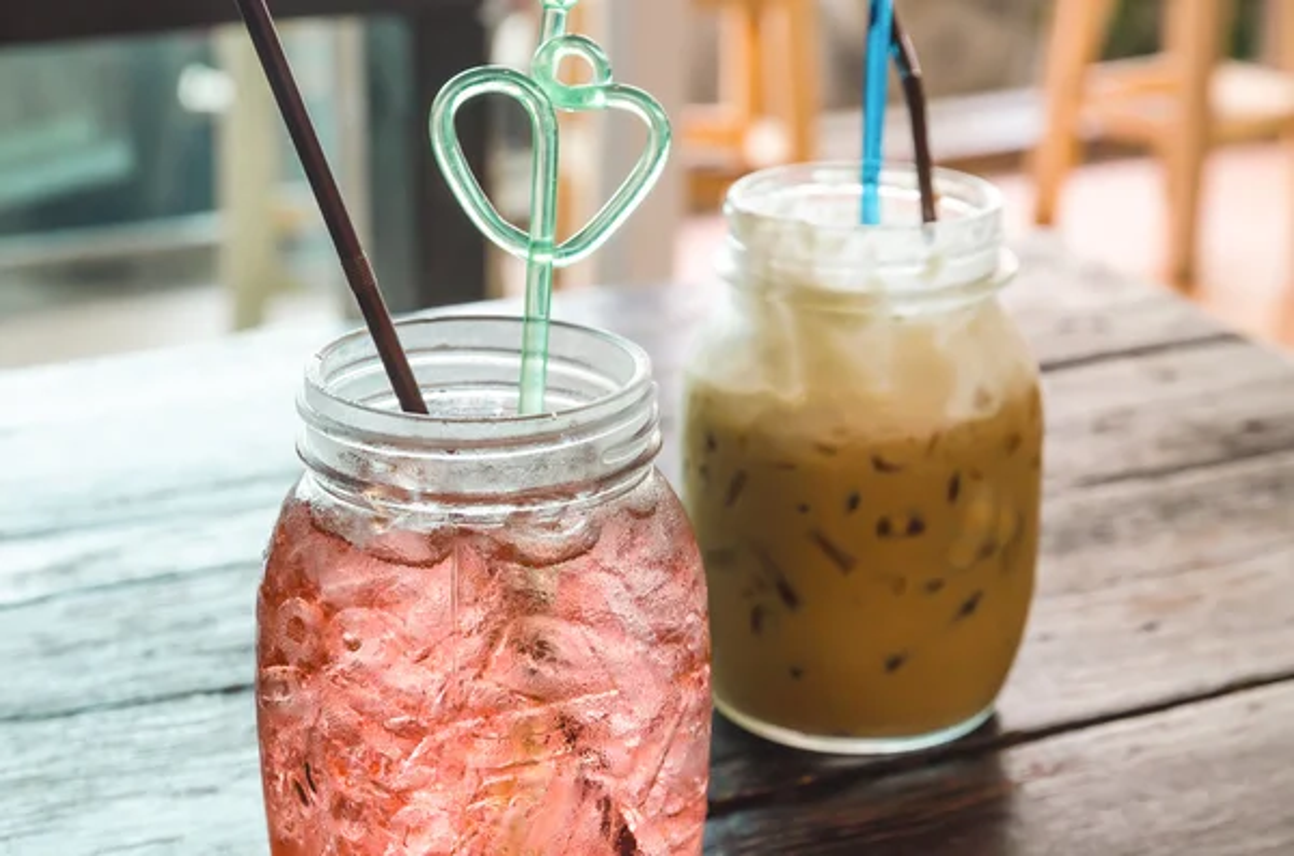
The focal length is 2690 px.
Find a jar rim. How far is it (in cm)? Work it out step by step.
Location: (479, 415)
Edges: (303, 419), (656, 410)
Size in the image = sqrt((656 - 303)^2 + (419 - 410)^2) = 353 px
Actual size: about 6.8 cm
Depth = focal length * actual size / size in the image = 2690 * 6.8 / 353 = 51.8 cm
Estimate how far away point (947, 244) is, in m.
0.60
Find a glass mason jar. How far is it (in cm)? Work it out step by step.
Location: (861, 462)
Edges: (852, 164), (865, 751)
Size in the image = sqrt((865 - 852)^2 + (751 - 164)^2) = 587 px
Actual size: about 13.4 cm
Depth = focal length * actual size / size in the image = 2690 * 13.4 / 587 = 61.4 cm
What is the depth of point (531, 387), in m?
0.54
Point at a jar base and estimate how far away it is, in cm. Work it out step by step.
Location: (850, 742)
Edges: (714, 706), (986, 721)
Size in the image = sqrt((986 - 714)^2 + (721 - 706)^2) = 272 px
Actual size: about 6.5 cm
Depth = focal length * actual size / size in the image = 2690 * 6.5 / 272 = 64.3 cm
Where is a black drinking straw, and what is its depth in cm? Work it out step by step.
Location: (915, 115)
Edges: (896, 11), (932, 221)
Size in the image = sqrt((932 - 896)^2 + (221 - 11)^2) = 213 px
Actual size: about 4.8 cm
Depth = focal length * actual size / size in the image = 2690 * 4.8 / 213 = 60.6 cm
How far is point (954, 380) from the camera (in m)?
0.61
